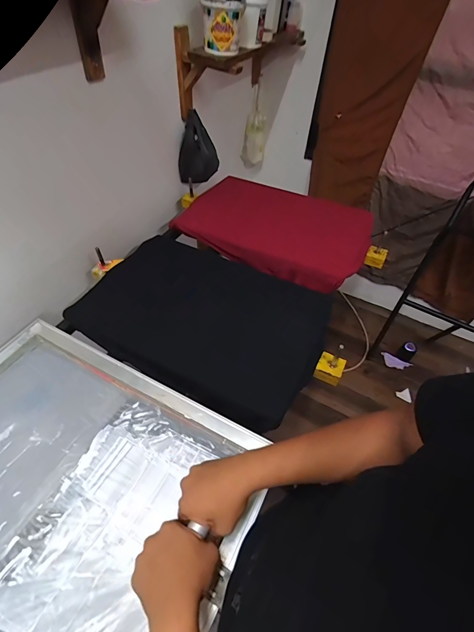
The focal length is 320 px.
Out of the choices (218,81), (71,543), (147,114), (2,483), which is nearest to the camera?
(71,543)

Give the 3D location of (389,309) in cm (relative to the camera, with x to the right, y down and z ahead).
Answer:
(97.8, -4.4, 204.1)

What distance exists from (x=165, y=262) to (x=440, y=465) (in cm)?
87.4

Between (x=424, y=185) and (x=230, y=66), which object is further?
(x=424, y=185)

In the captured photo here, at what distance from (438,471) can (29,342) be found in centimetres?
84.2

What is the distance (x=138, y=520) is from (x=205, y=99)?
1.552m

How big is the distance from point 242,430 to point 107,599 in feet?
1.072

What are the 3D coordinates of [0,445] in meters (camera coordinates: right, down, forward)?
(-0.462, 0.253, 0.619)

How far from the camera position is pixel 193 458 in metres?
0.615

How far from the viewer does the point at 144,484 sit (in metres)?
0.583

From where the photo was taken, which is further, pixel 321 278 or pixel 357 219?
pixel 357 219

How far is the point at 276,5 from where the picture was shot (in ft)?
3.554

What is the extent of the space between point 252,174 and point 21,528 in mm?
1668

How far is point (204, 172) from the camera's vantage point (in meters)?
1.225

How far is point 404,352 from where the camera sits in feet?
6.351

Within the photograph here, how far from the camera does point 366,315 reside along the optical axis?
2.084 metres

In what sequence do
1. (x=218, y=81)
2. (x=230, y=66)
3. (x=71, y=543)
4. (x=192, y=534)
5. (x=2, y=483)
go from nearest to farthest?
(x=192, y=534), (x=71, y=543), (x=2, y=483), (x=230, y=66), (x=218, y=81)

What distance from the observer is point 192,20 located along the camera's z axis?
2.924ft

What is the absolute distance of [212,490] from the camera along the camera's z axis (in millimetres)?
439

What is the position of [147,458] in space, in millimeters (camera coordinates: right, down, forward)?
(-173, 274, 612)

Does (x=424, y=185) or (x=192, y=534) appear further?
(x=424, y=185)

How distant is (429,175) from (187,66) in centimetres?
119.5

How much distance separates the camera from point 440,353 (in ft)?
6.089
